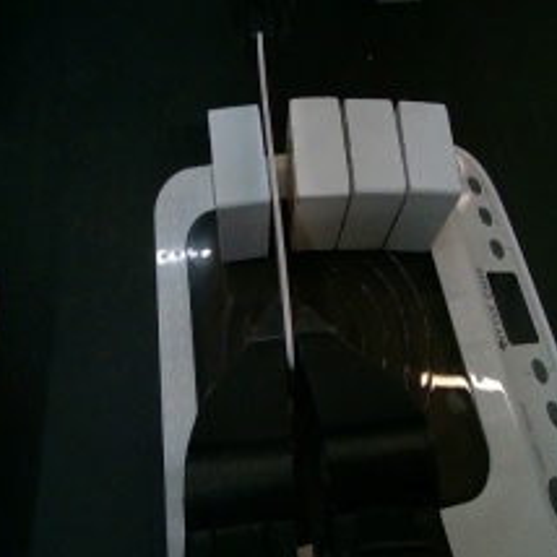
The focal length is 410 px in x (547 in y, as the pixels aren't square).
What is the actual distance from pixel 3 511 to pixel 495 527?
0.214 m

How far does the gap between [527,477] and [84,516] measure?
0.197m

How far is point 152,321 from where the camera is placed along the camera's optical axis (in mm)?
209

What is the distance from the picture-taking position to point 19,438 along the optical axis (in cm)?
18.8

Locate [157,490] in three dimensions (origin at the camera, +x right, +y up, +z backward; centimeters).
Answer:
(-5.4, -7.1, -18.4)

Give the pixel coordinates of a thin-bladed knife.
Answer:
(277, 209)

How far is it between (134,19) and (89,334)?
0.173 metres

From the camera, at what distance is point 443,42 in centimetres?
29.4

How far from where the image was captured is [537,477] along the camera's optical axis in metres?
0.182

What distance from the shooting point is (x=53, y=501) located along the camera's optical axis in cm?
18.1

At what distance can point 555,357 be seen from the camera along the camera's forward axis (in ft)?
0.669

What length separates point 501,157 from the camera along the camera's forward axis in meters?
0.260

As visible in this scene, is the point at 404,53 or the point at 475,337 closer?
the point at 475,337

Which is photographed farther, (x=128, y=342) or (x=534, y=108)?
(x=534, y=108)

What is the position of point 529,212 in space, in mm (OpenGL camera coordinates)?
(153, 30, -246)

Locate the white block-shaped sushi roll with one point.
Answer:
[339,175]

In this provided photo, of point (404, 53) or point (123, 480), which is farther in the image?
point (404, 53)

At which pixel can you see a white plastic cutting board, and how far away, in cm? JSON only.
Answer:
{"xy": [480, 274], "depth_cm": 21.5}

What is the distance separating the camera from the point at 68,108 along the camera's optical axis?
0.251 m

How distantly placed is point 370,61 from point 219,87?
108 mm
